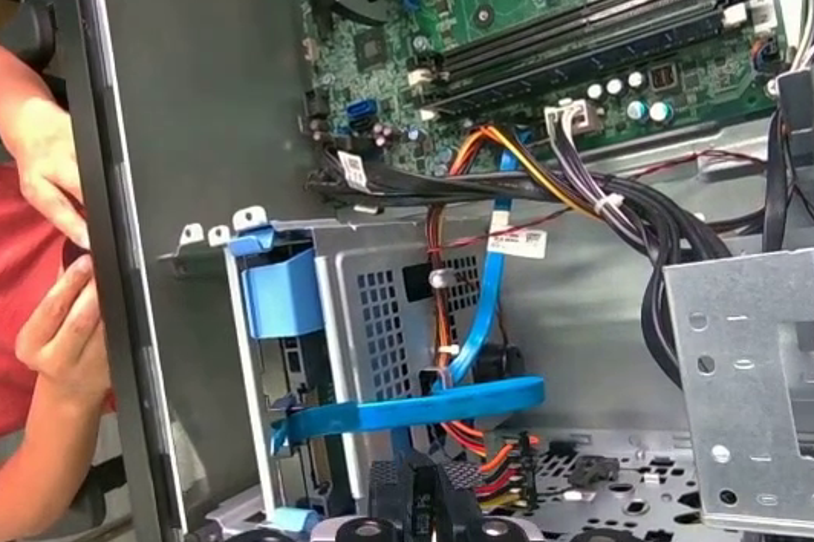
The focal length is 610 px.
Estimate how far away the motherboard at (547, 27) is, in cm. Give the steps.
Physical size ~ 25.5 cm
Edges: (305, 27), (779, 27)
Size in the image = 779 - 305 = 474 px
Distance from the camera = focal length * physical size / size in the image = 610 * 25.5 / 474 = 32.8 cm
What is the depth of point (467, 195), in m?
0.268
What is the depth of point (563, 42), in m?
0.287
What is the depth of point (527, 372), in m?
0.334
